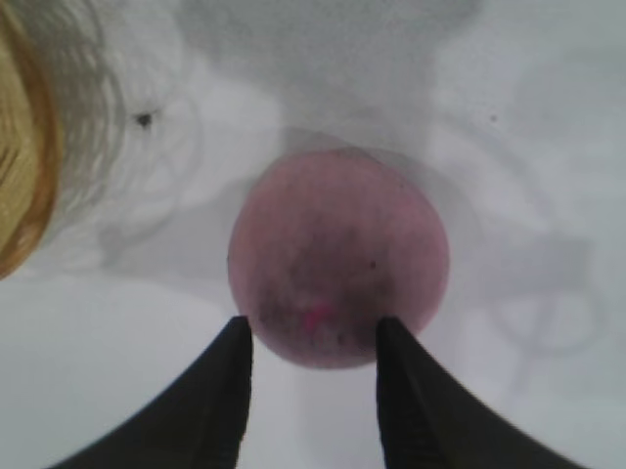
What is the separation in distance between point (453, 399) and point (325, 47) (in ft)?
0.352

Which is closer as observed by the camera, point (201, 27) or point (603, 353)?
point (201, 27)

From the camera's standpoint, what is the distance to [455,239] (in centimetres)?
16.8

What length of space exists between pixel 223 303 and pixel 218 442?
9.8 centimetres

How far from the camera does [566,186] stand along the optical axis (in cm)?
16.1

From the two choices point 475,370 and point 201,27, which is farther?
point 475,370

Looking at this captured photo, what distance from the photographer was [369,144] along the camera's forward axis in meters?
0.159

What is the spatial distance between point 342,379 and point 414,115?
0.331 ft

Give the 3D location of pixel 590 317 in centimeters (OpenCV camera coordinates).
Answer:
(9.6, 3.3, 17.7)

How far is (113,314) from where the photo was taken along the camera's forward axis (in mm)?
185

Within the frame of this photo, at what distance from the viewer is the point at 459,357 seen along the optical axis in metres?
0.186

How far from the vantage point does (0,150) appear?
0.477 ft

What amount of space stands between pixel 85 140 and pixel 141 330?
0.235ft

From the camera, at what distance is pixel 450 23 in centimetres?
14.7

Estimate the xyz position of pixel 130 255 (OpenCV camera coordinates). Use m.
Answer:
(-0.065, 0.011, 0.177)

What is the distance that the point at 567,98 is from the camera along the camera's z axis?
15.2 cm

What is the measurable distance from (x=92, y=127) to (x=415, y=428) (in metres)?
0.134

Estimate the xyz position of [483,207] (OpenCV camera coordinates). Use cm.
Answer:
(5.5, -0.5, 16.4)

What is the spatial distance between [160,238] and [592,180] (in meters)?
0.143

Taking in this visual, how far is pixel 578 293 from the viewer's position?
174 millimetres
